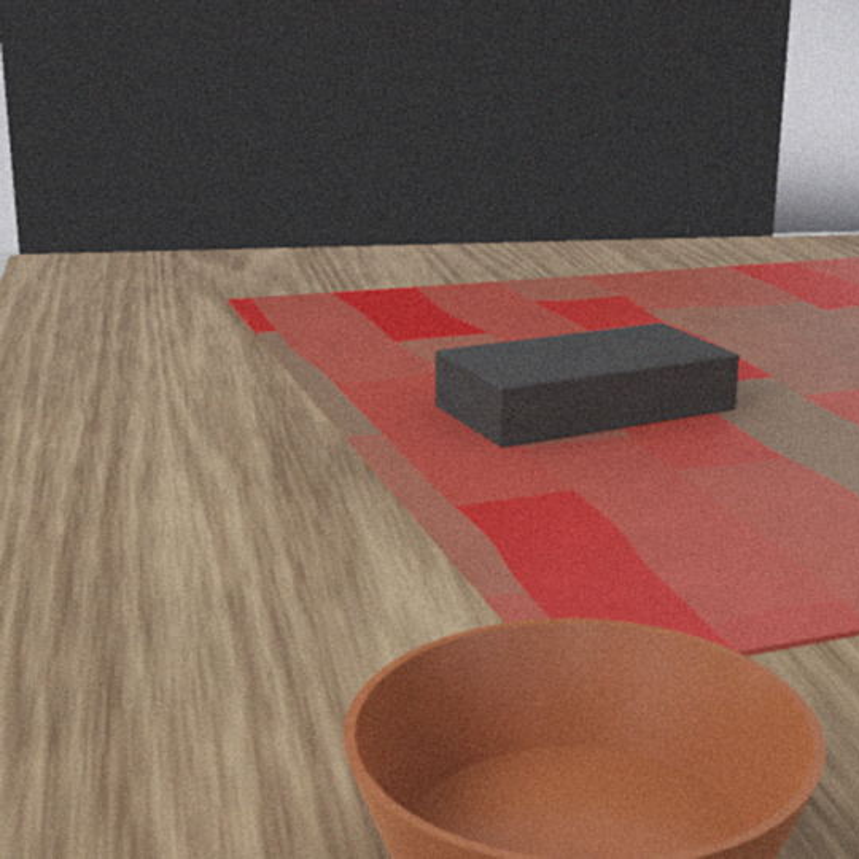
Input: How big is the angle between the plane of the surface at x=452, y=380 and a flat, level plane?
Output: Roughly 90°.
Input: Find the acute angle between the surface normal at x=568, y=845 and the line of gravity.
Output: Roughly 0°.
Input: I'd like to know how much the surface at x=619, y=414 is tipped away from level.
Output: Roughly 90°.
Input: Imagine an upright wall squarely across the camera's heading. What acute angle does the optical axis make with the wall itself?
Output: Roughly 71°.
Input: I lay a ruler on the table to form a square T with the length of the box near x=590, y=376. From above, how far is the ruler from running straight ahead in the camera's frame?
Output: Roughly 26°.
